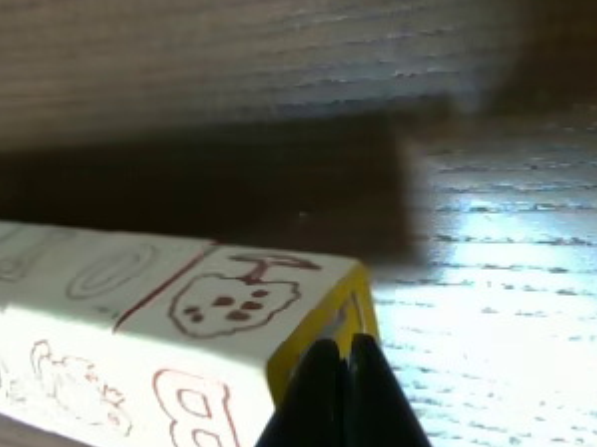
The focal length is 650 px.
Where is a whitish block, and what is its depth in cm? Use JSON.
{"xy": [120, 336], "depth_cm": 10.0}
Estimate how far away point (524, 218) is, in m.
0.120
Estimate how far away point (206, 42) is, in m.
0.134
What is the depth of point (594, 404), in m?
0.125
